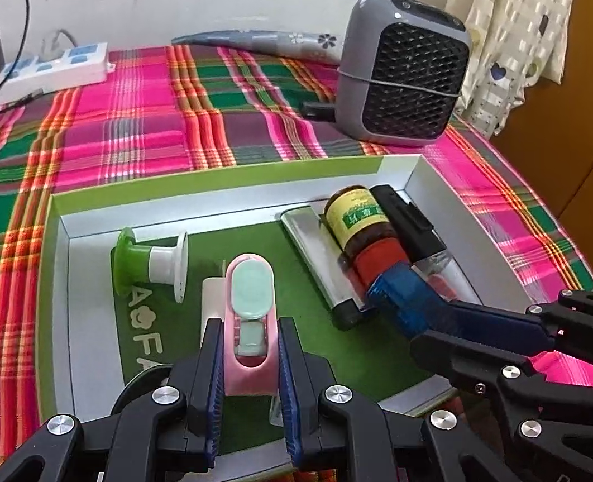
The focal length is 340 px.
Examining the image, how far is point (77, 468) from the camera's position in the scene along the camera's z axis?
0.050m

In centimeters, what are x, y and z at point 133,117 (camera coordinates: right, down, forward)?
(-13.3, -10.4, 24.9)

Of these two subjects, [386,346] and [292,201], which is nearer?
[386,346]

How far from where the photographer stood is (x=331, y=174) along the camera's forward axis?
0.210m

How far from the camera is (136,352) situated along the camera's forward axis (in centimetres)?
13.5

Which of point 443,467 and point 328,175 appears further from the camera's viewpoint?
point 328,175

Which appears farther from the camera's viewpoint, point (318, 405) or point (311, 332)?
point (311, 332)

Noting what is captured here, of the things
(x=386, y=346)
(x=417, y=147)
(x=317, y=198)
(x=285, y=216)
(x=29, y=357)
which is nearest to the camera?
(x=29, y=357)

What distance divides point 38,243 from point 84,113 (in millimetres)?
152

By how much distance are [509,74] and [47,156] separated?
0.983 m

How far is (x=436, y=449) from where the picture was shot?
6.0cm

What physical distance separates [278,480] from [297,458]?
71 millimetres

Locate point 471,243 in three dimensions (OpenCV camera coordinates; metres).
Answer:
(0.114, 0.002, 0.203)

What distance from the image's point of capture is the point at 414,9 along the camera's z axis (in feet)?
0.673

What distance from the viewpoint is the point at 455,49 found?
0.229 m

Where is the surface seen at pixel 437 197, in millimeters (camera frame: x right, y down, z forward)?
(99, -29, 224)

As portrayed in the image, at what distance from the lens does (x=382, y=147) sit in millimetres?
288

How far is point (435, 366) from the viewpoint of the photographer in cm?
12.8

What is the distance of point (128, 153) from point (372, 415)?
0.755 ft

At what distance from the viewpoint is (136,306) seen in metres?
0.149

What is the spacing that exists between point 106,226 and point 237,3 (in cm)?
49.4

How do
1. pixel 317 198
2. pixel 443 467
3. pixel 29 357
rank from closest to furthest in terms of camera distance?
pixel 443 467
pixel 29 357
pixel 317 198

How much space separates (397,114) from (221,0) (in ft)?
1.314
